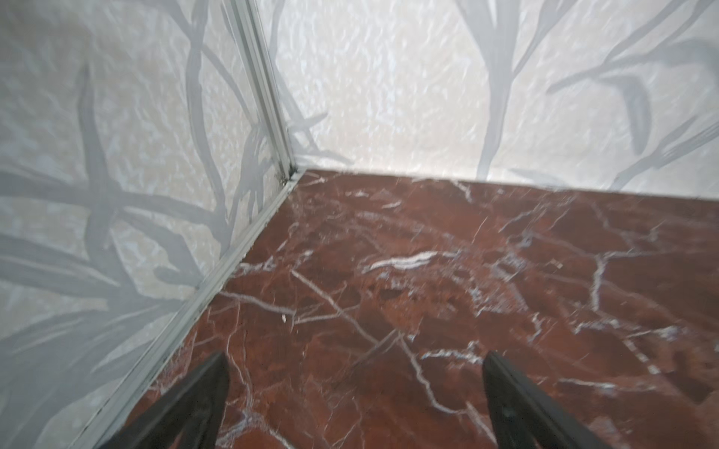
### Judge whether point (496,392) lies more than 110 mm away from the camera.
a) Yes
b) No
b

### Seen from the camera, which is farther off, point (242,138) or point (568,281)?
a) point (242,138)
b) point (568,281)
a

### How far off is point (293,281) from whoever took this picture?
a) 314 mm
b) 668 mm
c) 1419 mm
a

### Figure out whether point (500,409) or point (347,79) is nearer the camera.
a) point (500,409)
b) point (347,79)
a

### How distant is point (267,375) from point (568,281)?
a) 603 mm
b) 1089 mm
c) 334 mm
c

### what depth is point (267,375) at
a) 1058 mm
b) 503 mm
c) 239 mm
c

### In the actual world, point (347,79) is how far from point (242,138)?
a) 203 mm
b) 121 mm
c) 72 mm
a

### Estimate, in the real 3D scene, the distance from point (496,392) to point (500,409). A rough figure will do.
5 mm.

